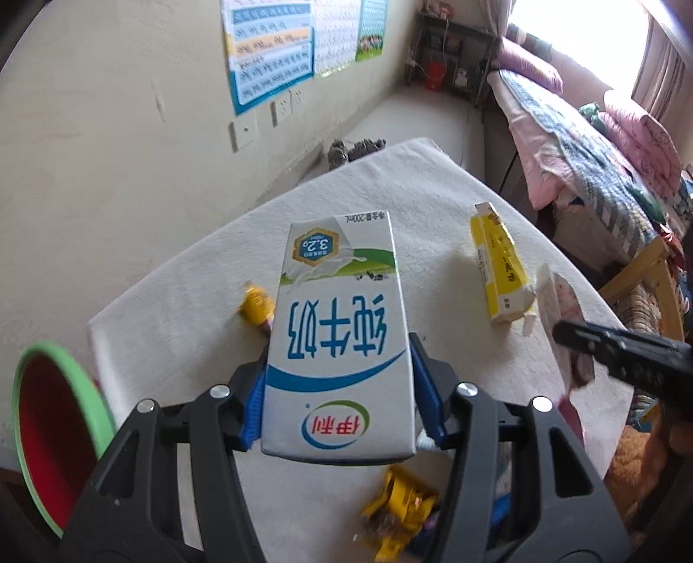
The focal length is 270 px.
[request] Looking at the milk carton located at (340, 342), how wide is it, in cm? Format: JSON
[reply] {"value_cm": 5.1}
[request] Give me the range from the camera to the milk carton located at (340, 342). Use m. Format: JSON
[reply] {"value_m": 0.090}
